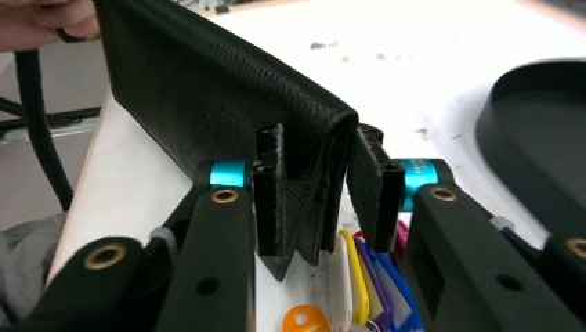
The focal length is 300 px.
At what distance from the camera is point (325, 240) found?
0.422ft

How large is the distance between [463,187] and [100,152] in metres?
0.27

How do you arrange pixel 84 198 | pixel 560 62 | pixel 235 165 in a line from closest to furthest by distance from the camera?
pixel 235 165
pixel 84 198
pixel 560 62

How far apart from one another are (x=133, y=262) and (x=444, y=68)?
31.8 cm

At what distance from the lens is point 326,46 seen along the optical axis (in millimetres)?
338

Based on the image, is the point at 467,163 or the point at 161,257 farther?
the point at 467,163

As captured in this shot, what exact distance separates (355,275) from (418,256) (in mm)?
71

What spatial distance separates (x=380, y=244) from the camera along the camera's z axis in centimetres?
9.1

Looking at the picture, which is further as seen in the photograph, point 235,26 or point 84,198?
point 235,26

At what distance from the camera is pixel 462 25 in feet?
1.18

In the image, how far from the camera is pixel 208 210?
0.07m

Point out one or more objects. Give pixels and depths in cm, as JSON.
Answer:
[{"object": "wallet", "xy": [208, 89], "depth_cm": 13.8}]

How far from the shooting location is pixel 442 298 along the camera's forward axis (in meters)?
0.06

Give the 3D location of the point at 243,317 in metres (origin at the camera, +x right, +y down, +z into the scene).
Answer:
(-0.007, 0.022, 0.044)

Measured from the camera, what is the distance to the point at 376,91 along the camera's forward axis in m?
0.27

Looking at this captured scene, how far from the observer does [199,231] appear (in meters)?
0.06

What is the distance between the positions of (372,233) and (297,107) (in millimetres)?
47

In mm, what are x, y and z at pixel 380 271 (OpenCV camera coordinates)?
(41, 50, 140)
